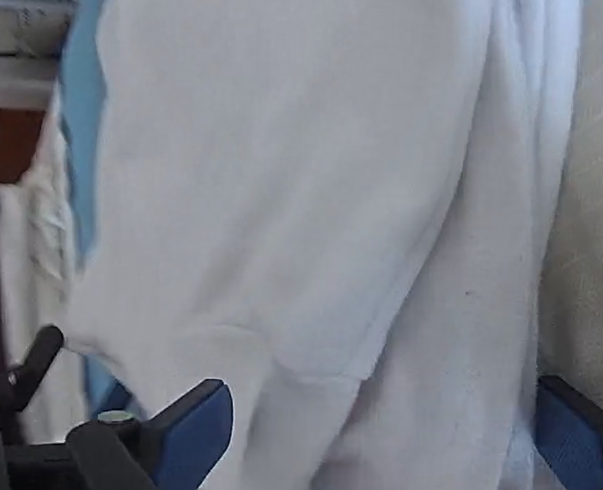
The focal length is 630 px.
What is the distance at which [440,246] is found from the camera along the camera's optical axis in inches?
5.10

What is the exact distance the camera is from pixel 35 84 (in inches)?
57.71

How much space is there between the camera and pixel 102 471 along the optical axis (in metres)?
0.079

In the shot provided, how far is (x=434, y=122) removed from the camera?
0.411 feet

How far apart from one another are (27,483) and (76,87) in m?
0.622

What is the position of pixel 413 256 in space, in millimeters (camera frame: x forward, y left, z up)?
(131, -23, -2)

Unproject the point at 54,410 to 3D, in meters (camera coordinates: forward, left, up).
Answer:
(0.620, 0.262, -0.171)

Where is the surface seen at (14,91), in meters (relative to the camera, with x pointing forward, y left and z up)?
(1.456, 0.729, 0.378)

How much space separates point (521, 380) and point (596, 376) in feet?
0.057

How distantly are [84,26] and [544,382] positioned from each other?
2.040 ft

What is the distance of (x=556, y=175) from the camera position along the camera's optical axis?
119 mm

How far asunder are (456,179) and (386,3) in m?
0.046

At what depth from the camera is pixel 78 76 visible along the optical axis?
623 mm

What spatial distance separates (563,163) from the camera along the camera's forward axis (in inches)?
4.68

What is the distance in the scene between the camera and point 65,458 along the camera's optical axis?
0.086 m

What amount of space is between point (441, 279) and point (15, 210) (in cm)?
64.9

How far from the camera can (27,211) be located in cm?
68.2
